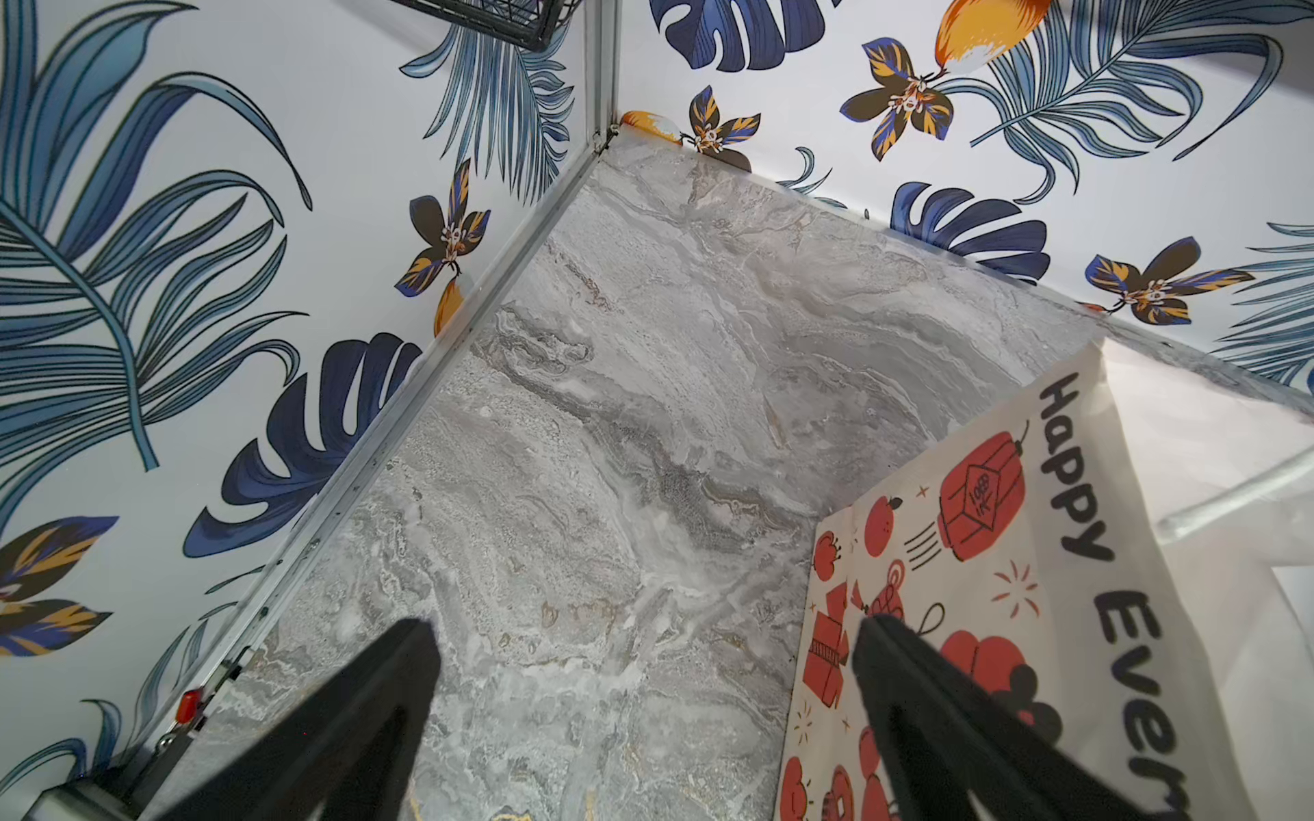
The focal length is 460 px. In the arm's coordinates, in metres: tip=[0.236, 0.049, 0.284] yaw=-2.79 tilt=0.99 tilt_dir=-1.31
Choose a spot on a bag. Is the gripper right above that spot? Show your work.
Bag: pixel (1074, 545)
Where the gripper would land: (602, 657)
Offset right in the picture ≈ 0.162 m
Offset up in the picture ≈ 0.030 m
Picture right, in the arm's axes = (cos(yaw), sin(yaw)) = (cos(-2.79), sin(-2.79)) = (-0.939, -0.344)
Picture up, in the arm's axes = (-sin(yaw), cos(yaw)) = (0.344, -0.939)
Move = offset right · picture right + offset up · picture up = 0.162 · (-0.939, -0.344) + 0.030 · (0.344, -0.939) = (-0.142, -0.084) m
Target = tip + move = (0.236, 0.049) + (-0.142, -0.084) = (0.094, -0.035) m
Distance to move = √((-0.142)² + (-0.084)²) = 0.165 m
Lined up (within 0.02 m)? 0.165 ≥ 0.02, so no
